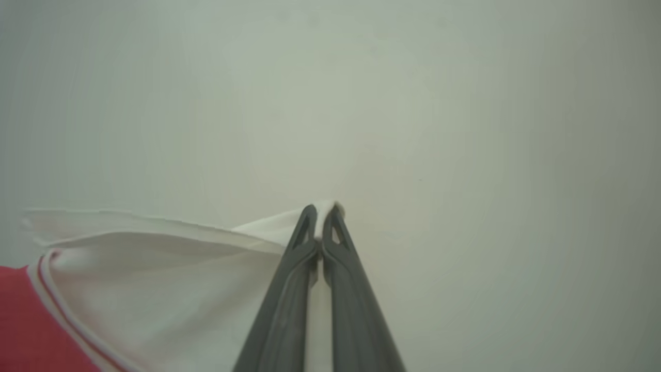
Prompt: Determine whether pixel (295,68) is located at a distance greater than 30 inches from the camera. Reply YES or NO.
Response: NO

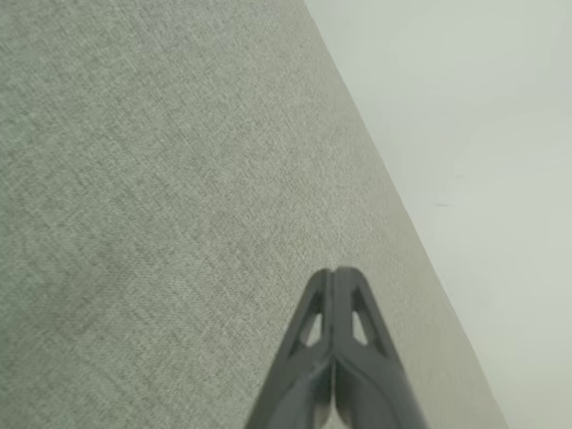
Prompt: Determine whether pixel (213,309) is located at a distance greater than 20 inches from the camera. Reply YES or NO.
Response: NO

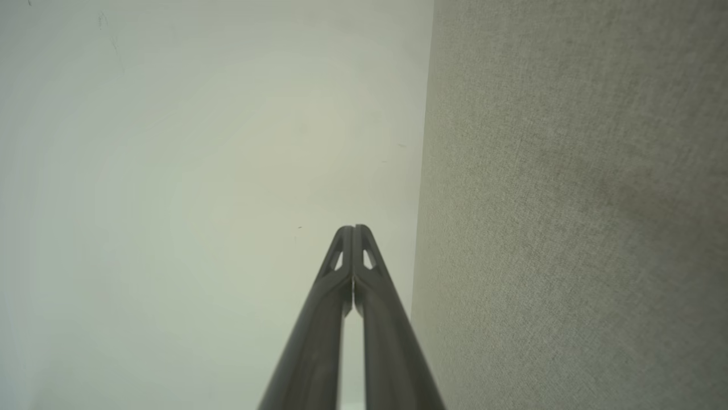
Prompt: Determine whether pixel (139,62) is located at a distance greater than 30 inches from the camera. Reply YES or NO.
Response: NO

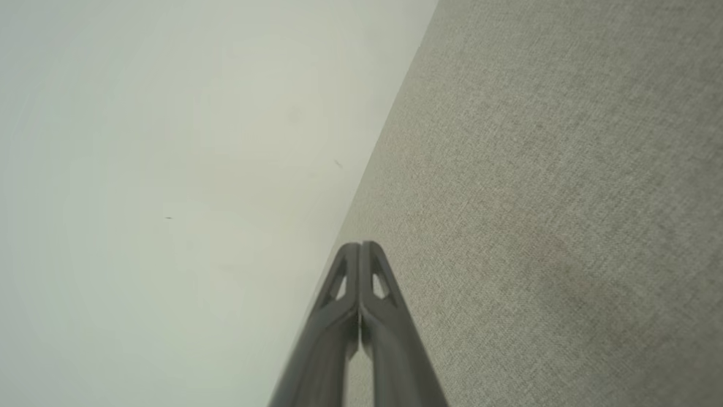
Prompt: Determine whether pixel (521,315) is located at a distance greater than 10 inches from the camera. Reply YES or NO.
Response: NO

